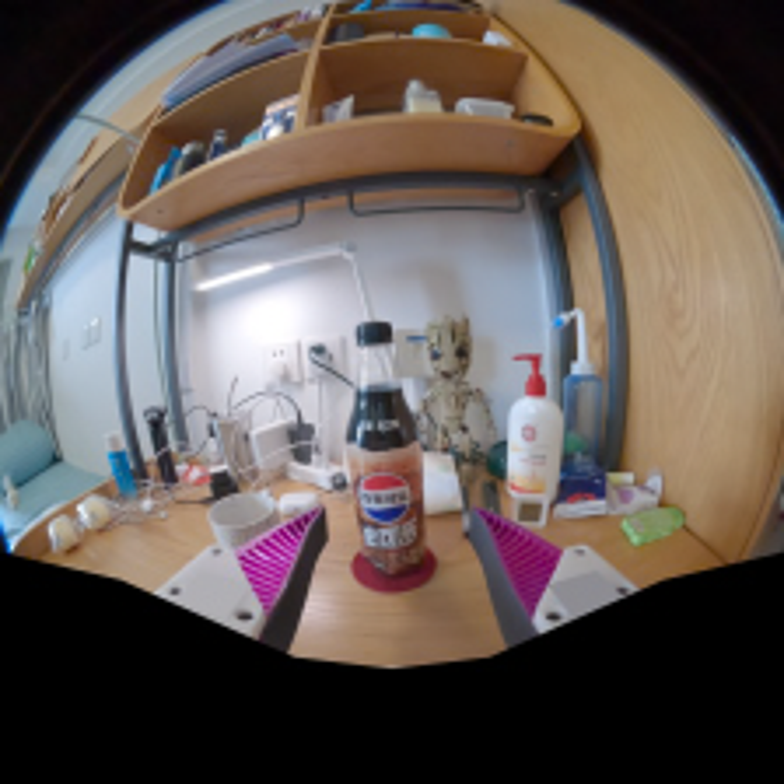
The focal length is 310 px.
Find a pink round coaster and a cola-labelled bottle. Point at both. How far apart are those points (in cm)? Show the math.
Pink round coaster: at (362, 568), depth ≈ 28.2 cm
Cola-labelled bottle: at (383, 446), depth ≈ 22.8 cm
Gap across the image ≈ 14.8 cm
Depth gap = 28.2 − 22.8 = 5.4 cm
Total distance = √(gap across the image² + depth gap²) = √(14.8² + 5.4²) = 15.8 cm
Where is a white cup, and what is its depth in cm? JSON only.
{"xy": [253, 509], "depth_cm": 32.2}
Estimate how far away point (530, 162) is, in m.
0.359
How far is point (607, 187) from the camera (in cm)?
30.2
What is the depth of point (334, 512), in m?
0.405
